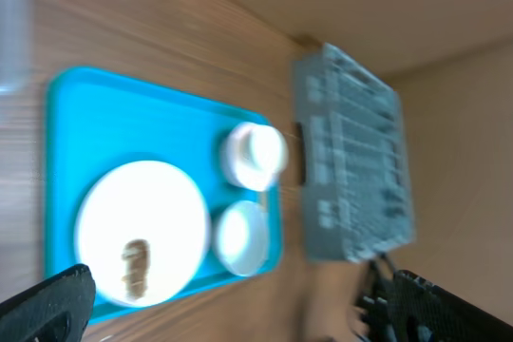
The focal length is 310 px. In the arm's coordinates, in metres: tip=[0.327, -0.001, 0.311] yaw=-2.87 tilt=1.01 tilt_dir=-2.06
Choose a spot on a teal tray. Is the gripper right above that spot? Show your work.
Teal tray: at (122, 120)
Where the gripper would land: (4, 247)
Gap right in the image ~ 0.107 m
Gap up in the image ~ 0.165 m
Image right, in the arm's axes = (cos(yaw), sin(yaw)) = (cos(-2.87), sin(-2.87)) = (-0.963, -0.268)
Image up, in the arm's axes = (-sin(yaw), cos(yaw)) = (0.268, -0.963)
Move = gap right * image right + gap up * image up = 0.107 * (-0.963, -0.268) + 0.165 * (0.268, -0.963) = (-0.059, -0.188) m
Target = tip + move = (0.327, -0.001) + (-0.059, -0.188) = (0.268, -0.189) m
Length of the move = sqrt((-0.059)**2 + (-0.188)**2) = 0.197 m
Lined up (within 0.02 m)? 0.197 >= 0.02, so no
